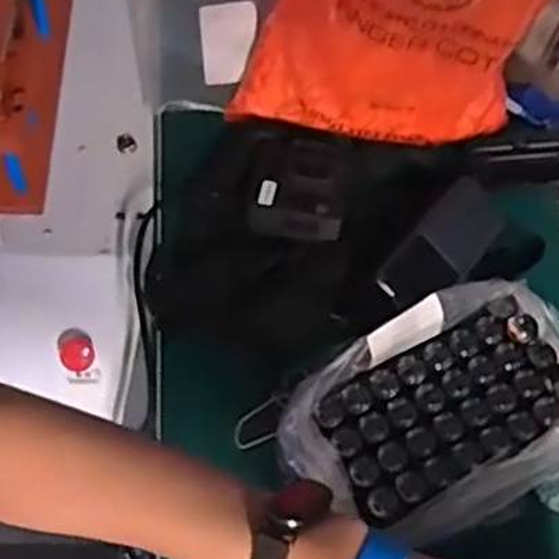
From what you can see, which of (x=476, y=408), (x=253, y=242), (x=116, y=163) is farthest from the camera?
(x=116, y=163)

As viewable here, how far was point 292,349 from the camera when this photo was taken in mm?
644

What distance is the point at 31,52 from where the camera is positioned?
25.09 inches

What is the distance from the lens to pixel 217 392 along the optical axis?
0.64m

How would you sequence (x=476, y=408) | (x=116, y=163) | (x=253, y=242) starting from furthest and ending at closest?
(x=116, y=163)
(x=253, y=242)
(x=476, y=408)

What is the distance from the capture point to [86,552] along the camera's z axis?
1.11m

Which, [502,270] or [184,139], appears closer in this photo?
[502,270]

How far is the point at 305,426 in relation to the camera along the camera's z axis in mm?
574

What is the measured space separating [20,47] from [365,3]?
257 mm

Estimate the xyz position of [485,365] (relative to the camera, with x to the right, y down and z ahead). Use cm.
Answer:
(14.9, 6.2, 61.8)

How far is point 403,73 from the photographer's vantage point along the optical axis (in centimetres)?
68.6

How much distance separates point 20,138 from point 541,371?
1.349ft

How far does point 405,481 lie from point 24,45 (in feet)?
1.40

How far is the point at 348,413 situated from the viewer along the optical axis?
1.921 ft

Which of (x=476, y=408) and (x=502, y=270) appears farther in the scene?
(x=502, y=270)

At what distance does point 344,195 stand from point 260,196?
0.07m

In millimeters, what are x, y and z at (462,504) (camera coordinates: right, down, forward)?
(121, 151, 567)

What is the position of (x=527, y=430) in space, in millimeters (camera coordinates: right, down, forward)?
(172, 106, 596)

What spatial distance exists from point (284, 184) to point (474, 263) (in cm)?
15.8

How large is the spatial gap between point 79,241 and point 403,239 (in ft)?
0.87

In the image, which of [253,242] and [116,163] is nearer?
[253,242]

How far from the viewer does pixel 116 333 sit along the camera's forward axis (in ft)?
2.28

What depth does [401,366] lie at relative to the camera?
612 mm
